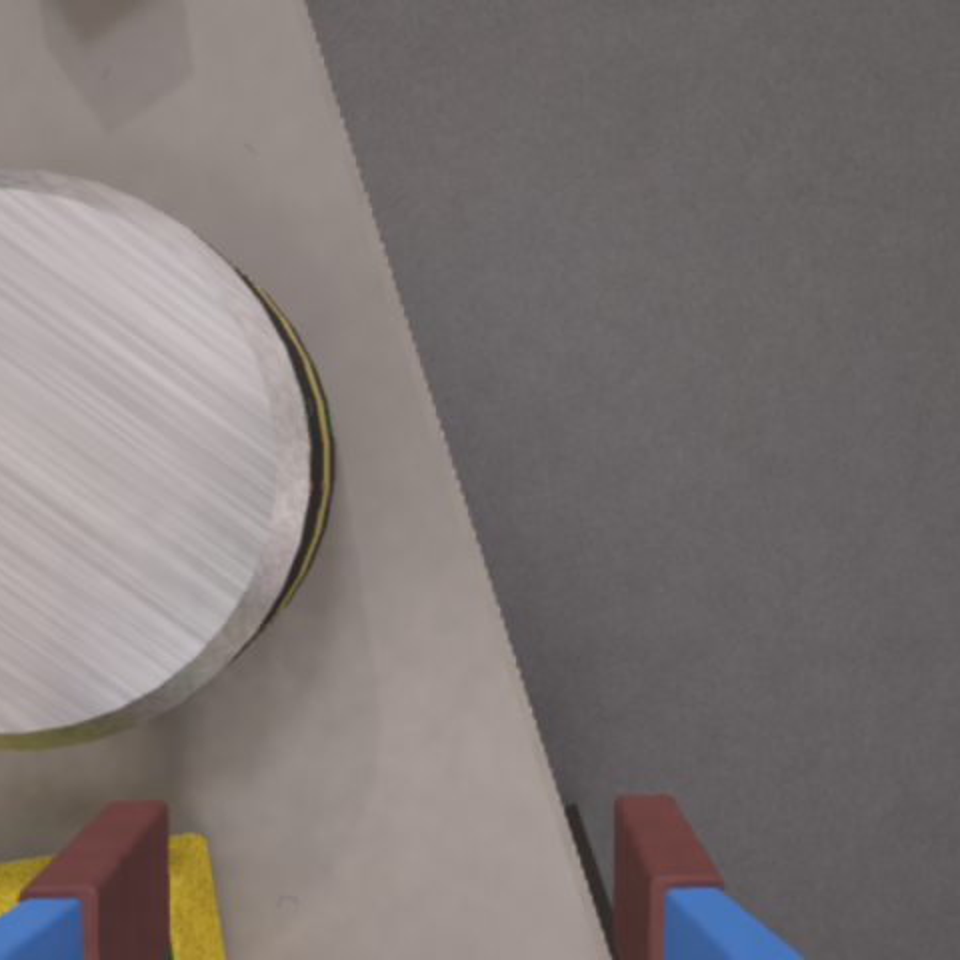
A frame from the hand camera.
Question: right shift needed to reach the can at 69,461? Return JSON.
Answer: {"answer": false}

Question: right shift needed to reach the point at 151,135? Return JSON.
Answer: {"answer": false}

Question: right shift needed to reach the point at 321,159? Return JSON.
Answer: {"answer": false}

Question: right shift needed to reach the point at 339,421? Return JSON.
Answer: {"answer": false}

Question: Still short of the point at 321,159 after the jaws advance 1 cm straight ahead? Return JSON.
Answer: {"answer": true}

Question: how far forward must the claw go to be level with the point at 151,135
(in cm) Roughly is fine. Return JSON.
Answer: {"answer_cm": 3}

